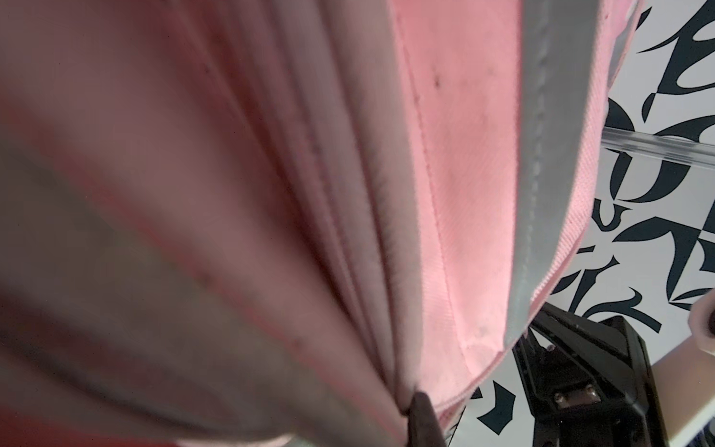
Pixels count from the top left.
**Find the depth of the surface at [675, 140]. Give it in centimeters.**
roughly 66.4 centimeters

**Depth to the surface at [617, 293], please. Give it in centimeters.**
roughly 67.0 centimeters

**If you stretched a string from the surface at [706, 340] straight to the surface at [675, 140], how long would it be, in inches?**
roughly 30.9 inches

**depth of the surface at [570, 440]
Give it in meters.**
roughly 0.182 meters

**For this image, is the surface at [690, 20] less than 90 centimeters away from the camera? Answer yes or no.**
yes

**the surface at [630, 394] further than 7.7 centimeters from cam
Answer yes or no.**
yes

